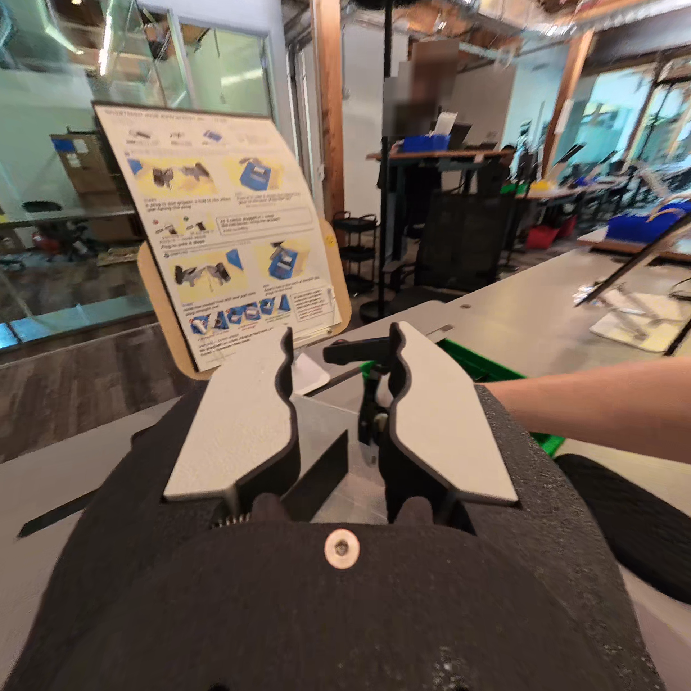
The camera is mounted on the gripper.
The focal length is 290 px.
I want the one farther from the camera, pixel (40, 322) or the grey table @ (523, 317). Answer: Pixel (40, 322) is the farther one.
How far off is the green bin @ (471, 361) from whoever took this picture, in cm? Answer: That's 58.3 cm.
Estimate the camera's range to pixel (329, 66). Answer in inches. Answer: It's about 97.6 in away.
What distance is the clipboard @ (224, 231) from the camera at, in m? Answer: About 0.470 m from the camera.
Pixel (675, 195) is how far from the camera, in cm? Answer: Roughly 170.4 cm from the viewpoint.
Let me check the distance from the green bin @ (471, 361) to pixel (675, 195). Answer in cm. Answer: Looks like 222.1 cm.
